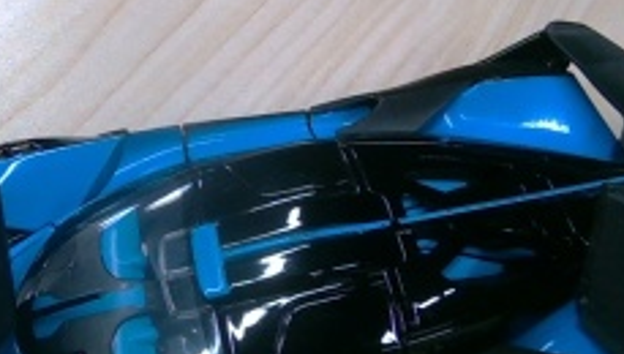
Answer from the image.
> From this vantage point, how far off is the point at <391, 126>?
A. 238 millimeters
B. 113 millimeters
B
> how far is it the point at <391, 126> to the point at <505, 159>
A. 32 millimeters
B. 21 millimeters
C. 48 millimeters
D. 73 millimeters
B
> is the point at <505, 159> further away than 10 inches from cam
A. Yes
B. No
B
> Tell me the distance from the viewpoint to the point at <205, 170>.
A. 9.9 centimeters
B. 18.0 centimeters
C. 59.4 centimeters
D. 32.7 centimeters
A
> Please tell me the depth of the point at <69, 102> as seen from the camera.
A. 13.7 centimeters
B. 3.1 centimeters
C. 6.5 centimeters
A
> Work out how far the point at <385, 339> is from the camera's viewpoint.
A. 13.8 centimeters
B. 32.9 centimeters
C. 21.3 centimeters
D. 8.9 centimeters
D
